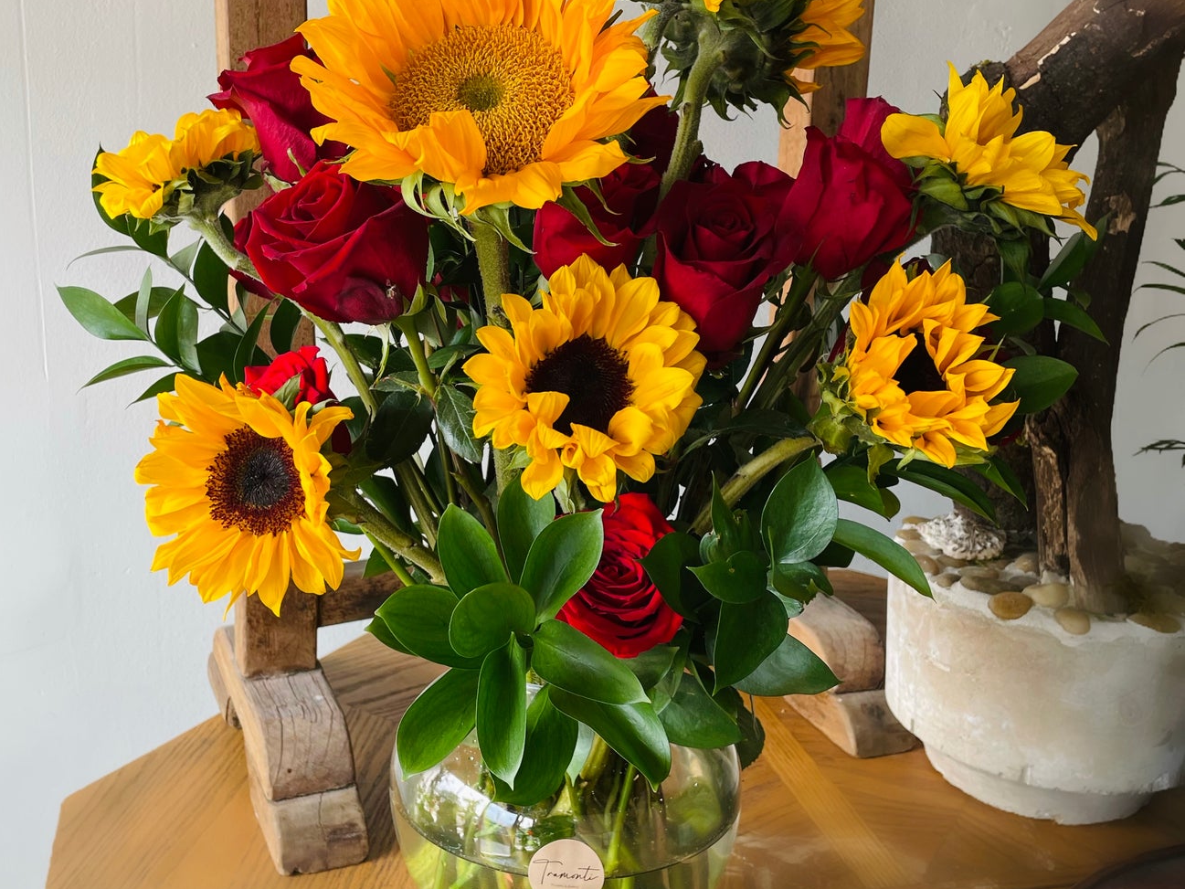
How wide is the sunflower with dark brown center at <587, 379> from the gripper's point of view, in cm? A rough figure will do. 9 cm or so.
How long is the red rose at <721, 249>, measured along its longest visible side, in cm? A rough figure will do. About 8 cm.
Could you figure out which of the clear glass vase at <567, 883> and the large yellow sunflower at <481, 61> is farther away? The clear glass vase is the more distant one.
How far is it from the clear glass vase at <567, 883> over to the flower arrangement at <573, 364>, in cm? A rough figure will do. Straight line: 28 cm.
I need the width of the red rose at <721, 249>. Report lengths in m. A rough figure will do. 0.05 m or so.
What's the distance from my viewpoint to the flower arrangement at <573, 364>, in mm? 752 mm from the camera.
